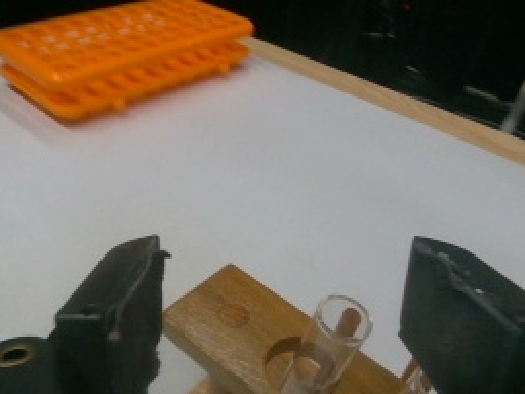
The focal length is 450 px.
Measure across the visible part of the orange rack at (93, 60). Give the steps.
Actual size ≈ 24.7 cm
Edges: (8, 80), (251, 32)
Size in pixels = √((251 − 8)² + (80 − 32)²) = 248 px
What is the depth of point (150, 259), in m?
0.087
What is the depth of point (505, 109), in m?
1.903
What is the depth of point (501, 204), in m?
0.350
